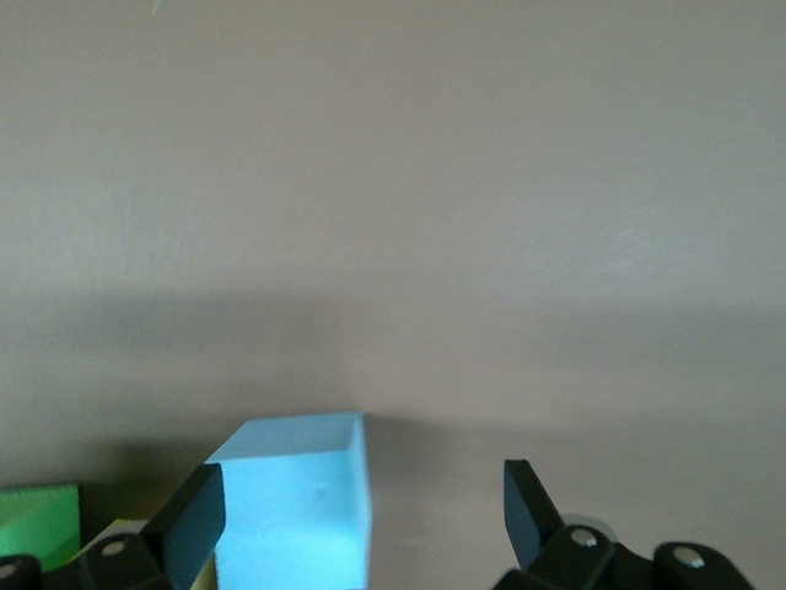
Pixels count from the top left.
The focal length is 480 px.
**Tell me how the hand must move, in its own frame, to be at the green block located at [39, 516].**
6.2 inches to the left, 2.0 inches down, 2.2 inches forward

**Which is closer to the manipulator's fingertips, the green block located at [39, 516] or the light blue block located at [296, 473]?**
the light blue block

